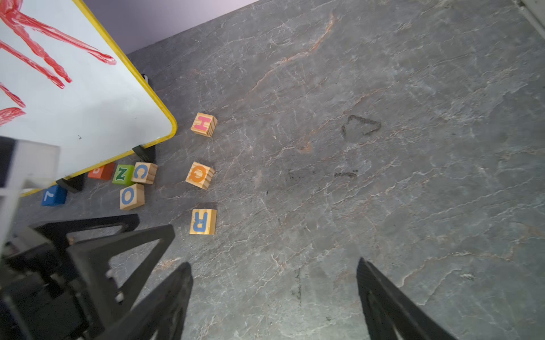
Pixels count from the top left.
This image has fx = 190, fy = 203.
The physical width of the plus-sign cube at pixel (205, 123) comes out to 3.4 cm.
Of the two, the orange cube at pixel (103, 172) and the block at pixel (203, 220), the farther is the orange cube.
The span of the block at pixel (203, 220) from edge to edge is 3.2 cm.
